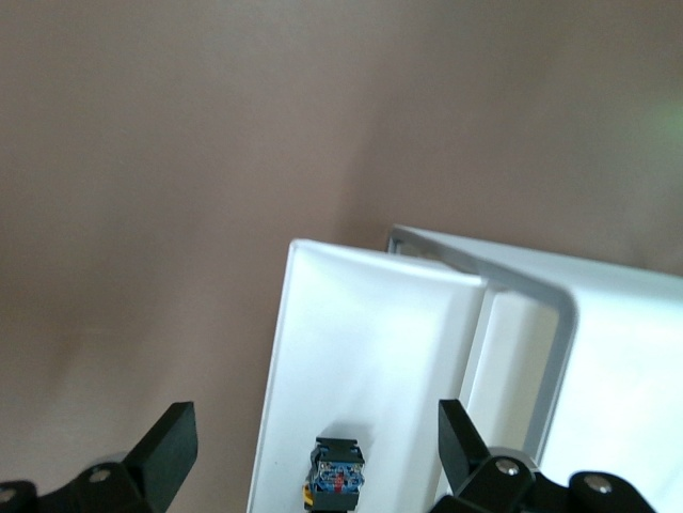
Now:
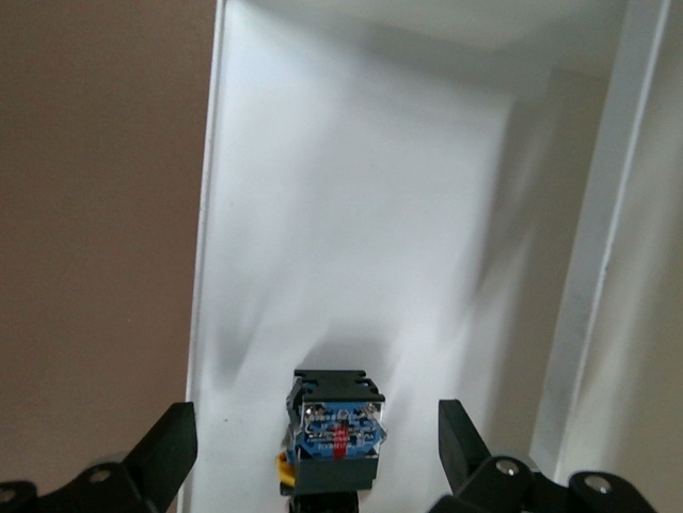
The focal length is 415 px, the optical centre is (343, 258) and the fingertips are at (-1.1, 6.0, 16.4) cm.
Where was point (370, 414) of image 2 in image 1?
[356, 469]
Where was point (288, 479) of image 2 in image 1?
[309, 501]
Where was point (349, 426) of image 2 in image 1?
[344, 476]
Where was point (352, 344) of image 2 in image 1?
[351, 425]
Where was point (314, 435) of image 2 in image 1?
[324, 478]
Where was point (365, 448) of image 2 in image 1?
[352, 488]
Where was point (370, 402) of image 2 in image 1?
[356, 463]
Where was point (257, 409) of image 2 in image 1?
[294, 458]
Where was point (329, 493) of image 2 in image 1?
[331, 510]
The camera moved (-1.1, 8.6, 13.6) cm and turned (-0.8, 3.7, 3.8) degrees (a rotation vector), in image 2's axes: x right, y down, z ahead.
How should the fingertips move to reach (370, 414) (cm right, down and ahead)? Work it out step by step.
In image 1: (356, 469)
Lens distortion: small
Corrected for the turn = (356, 469) rotated by (0.8, -3.7, -3.8) degrees = (343, 461)
Parallax in y = 461 - 414 = 47 px
Pixels from centre = 461 - 258 = 203 px
Depth = (focal length * move down - pixels from centre * move ahead) / parallax = (415 * 8.6 - 203 * 13.6) / 47 = (3569 - 2760.8) / 47 = 808.2 / 47 = 17.2 cm
Right of the camera = (x - centre x) * depth / focal length = (370 - 343) * 17.2 / 415 = 1.1 cm
Down from the camera = (y - centre y) * depth / focal length = (414 - 258) * 17.2 / 415 = 6.5 cm
From the fingertips = (right, down, depth) - fingertips = (1.1, 6.5, 17.2) - (-1.1, 6.0, 16.4) = (2.2, 0.5, 0.8) cm
Between the fingers? maybe
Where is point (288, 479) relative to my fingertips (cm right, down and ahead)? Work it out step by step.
In image 1: (309, 501)
Lens distortion: small, but the parallax is too slight for a reliable depth
Estimated depth ~ 16.3 cm
Right of the camera = (x - centre x) * depth / focal length = (288 - 343) * 16.3 / 415 = -2.2 cm
Down from the camera = (y - centre y) * depth / focal length = (479 - 258) * 16.3 / 415 = 8.7 cm
From the fingertips = (right, down, depth) - fingertips = (-2.2, 8.7, 16.3) - (-1.1, 6.0, 16.4) = (-1.1, 2.7, -0.1) cm
Between the fingers? no
